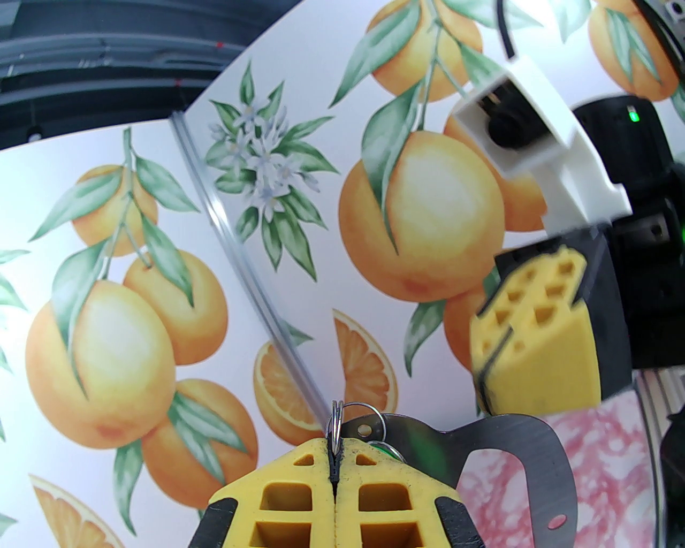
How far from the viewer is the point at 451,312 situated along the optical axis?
630mm

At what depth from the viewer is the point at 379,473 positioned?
0.232ft

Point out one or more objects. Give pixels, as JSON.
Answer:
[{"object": "dark grey D-shaped metal keyring", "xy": [513, 425]}]

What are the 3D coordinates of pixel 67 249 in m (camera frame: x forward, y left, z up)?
(0.520, 0.491, 0.047)

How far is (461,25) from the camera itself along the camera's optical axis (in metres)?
0.449

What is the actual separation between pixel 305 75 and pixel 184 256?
448 mm

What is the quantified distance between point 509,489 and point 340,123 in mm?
685

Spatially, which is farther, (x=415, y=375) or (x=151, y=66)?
(x=151, y=66)

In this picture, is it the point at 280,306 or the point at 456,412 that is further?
the point at 280,306

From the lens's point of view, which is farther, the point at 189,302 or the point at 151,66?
the point at 151,66

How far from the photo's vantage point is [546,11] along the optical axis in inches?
14.33

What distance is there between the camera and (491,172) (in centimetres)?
51.9

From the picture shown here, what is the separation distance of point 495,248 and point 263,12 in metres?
3.527

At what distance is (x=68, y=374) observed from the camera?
0.459m

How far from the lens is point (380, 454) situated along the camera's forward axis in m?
0.079

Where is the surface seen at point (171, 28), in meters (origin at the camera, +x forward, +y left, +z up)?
(2.020, 1.252, 1.896)

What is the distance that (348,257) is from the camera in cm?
70.3

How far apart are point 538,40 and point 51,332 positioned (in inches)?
36.50
